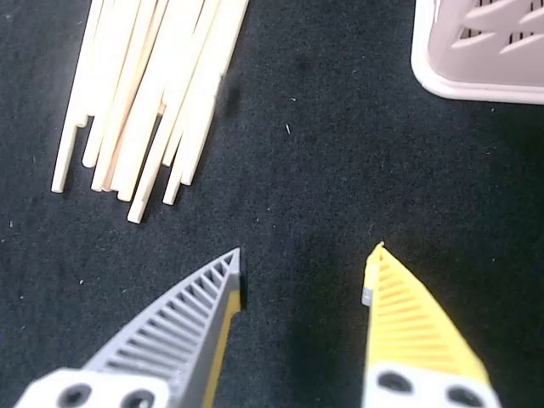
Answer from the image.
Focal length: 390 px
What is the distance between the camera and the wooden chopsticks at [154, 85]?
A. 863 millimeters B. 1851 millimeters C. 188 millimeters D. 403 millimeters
C.
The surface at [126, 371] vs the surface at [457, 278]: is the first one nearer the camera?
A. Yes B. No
A.
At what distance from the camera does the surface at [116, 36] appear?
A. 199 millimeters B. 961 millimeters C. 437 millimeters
A.
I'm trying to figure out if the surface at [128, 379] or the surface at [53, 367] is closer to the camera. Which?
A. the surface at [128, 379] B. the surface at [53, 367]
A.
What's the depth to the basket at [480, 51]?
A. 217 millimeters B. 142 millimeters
B.
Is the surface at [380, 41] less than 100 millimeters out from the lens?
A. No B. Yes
A.
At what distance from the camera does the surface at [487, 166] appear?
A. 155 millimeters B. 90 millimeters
A.
